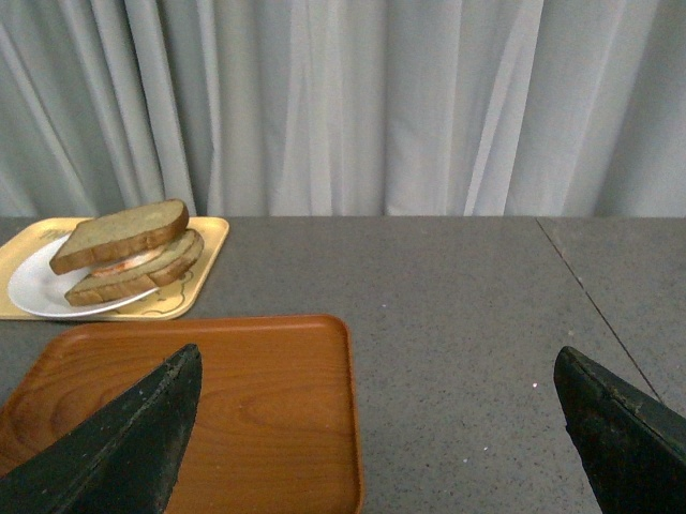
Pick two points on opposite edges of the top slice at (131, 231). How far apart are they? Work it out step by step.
Physical size ~ 14.4 cm
Opposite edges: (57, 252), (187, 216)
Size in pixels = sqrt((187 - 57)**2 + (252 - 216)**2) = 135 px
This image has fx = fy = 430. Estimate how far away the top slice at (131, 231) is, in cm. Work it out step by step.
Depth = focal length * physical size / size in pixels = 430 * 14.4 / 135 = 45.9 cm
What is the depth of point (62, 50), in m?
0.569
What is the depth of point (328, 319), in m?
0.462
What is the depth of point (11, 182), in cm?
67.4
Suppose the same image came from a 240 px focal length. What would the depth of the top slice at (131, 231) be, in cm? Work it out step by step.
Depth = focal length * physical size / size in pixels = 240 * 14.4 / 135 = 25.6 cm
